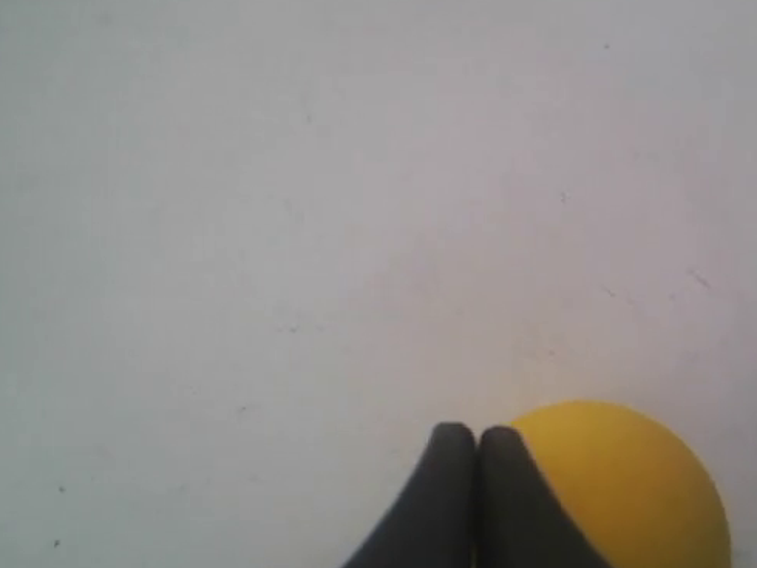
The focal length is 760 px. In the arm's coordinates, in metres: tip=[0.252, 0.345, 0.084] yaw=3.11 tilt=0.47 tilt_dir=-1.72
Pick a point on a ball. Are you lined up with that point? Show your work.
Ball: pixel (649, 510)
Where the gripper would land: (458, 471)
Offset right in the image ≈ 0.034 m
Offset up in the image ≈ -0.002 m
Image right, in the arm's axes = (cos(yaw), sin(yaw)) = (cos(3.11), sin(3.11)) = (-1.000, 0.032)
Image up, in the arm's axes = (-sin(yaw), cos(yaw)) = (-0.032, -1.000)
Move = offset right * image right + offset up * image up = 0.034 * (-1.000, 0.032) + (-0.002) * (-0.032, -1.000) = (-0.034, 0.003) m
New position = tip + move = (0.252, 0.345) + (-0.034, 0.003) = (0.218, 0.348) m
Length of the move = sqrt((-0.034)^2 + 0.003^2) = 0.034 m
Lined up (within 0.02 m)? 0.034 >= 0.02, so no
